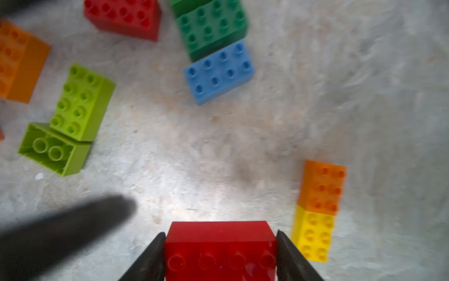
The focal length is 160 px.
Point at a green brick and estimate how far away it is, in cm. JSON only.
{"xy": [88, 89], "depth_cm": 15.1}
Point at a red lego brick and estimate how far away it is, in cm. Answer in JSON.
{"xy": [217, 251], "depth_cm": 7.7}
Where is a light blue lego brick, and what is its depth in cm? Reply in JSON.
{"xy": [225, 69], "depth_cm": 14.9}
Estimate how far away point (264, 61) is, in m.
0.170
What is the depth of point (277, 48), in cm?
17.0
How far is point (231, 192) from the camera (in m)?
0.175
